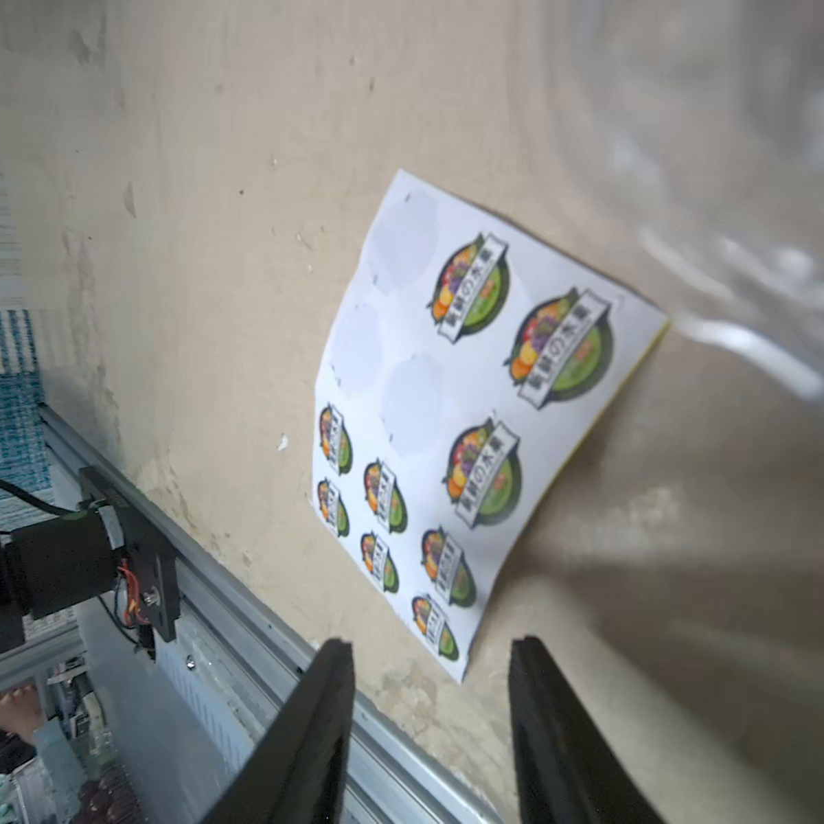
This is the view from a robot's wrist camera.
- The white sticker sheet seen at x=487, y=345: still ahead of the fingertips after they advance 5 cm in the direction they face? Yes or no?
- no
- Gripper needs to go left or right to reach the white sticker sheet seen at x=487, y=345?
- right
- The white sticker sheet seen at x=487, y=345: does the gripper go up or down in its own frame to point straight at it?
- up
